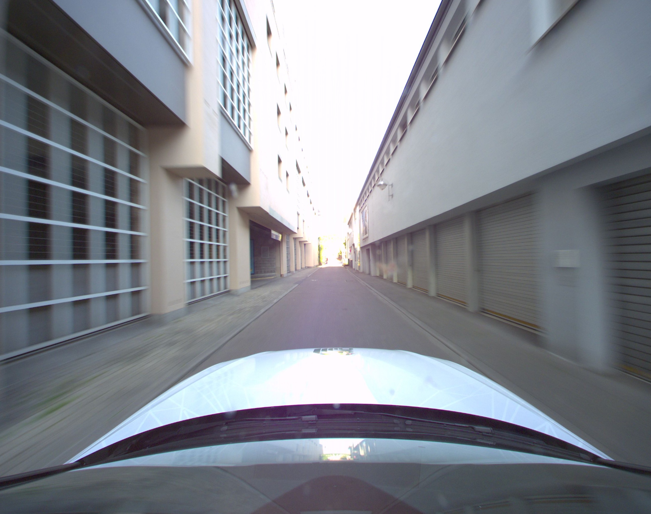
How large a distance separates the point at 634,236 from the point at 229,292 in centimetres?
1073

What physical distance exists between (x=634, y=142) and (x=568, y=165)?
0.71 m

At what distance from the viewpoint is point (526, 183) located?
4.08 m

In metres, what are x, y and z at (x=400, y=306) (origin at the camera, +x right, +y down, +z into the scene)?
(2.19, 1.56, 7.60)

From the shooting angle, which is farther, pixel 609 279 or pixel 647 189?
pixel 609 279

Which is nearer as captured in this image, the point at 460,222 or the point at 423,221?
the point at 460,222

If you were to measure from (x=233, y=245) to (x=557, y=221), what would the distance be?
9.87m

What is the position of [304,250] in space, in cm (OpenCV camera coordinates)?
(-363, -68, 3469)

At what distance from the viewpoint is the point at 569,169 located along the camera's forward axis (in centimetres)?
327

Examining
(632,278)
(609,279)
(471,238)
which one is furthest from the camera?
(471,238)

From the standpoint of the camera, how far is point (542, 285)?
3740 millimetres

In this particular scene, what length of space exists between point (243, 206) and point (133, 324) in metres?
6.04

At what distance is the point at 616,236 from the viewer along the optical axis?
10.1 ft

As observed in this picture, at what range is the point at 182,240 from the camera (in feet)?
20.9

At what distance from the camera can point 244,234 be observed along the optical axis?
1100 cm

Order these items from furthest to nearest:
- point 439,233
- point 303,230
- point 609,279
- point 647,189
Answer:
point 303,230 > point 439,233 > point 609,279 > point 647,189

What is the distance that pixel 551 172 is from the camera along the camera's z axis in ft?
11.5

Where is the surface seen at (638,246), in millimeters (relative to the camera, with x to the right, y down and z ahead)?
(3599, -100, 2840)

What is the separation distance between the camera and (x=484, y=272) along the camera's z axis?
6.27 meters

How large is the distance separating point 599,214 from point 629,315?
1.28 metres

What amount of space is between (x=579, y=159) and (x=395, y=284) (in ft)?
33.1

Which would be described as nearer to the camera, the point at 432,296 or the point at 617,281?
the point at 617,281

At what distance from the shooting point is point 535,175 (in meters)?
3.67
